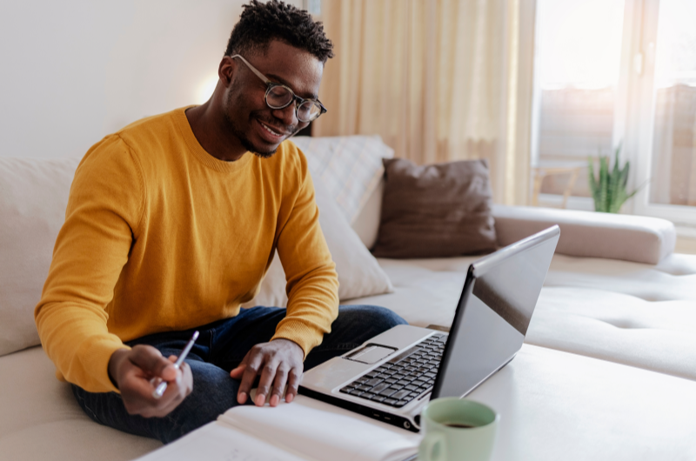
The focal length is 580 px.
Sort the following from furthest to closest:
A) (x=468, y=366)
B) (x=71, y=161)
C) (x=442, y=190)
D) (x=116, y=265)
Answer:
(x=442, y=190)
(x=71, y=161)
(x=116, y=265)
(x=468, y=366)

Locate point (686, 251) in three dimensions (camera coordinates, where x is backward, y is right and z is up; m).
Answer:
(-2.86, 1.67, -0.11)

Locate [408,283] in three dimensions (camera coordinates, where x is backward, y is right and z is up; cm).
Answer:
(-192, 20, -17)

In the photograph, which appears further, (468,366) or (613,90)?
(613,90)

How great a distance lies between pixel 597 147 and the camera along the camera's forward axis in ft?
10.1

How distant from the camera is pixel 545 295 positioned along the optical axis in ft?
5.78

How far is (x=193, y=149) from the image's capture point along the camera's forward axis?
3.66 feet

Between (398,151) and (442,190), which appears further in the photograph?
(398,151)

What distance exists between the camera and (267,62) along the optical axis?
1.08 meters

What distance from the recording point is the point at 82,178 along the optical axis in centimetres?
96

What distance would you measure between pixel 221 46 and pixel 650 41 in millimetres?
2016

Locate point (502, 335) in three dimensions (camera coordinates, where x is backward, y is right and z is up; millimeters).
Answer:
(-838, 223, -152)

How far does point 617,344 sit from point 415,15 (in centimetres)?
217

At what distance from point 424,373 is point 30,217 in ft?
3.09

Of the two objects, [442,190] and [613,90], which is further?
[613,90]

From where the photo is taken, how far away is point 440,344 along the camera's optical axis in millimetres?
1031

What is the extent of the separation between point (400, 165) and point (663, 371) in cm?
132

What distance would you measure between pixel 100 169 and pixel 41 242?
17.0 inches

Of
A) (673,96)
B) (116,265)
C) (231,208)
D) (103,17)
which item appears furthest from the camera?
(673,96)

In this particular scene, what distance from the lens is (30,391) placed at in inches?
42.9

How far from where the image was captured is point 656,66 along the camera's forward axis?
9.15ft

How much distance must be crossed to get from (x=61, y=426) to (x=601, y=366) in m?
0.90

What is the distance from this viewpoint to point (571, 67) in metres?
3.03
